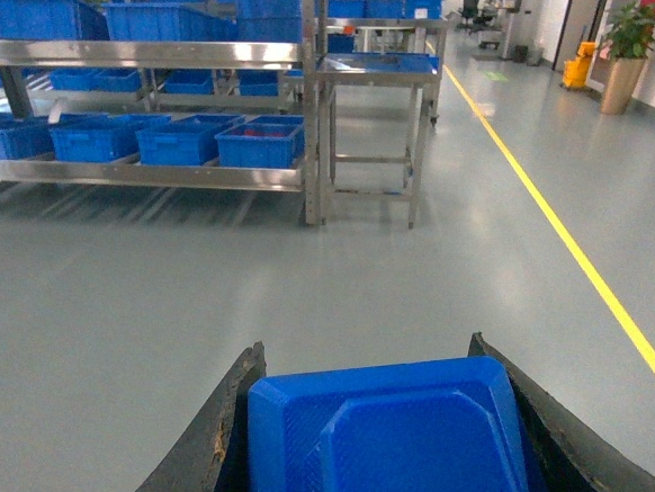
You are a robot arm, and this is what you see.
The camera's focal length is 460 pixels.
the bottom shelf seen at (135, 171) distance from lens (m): 2.22
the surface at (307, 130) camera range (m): 2.18
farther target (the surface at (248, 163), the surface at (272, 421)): surface at (248, 163)
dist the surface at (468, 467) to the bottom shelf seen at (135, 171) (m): 2.39
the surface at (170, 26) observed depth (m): 1.94
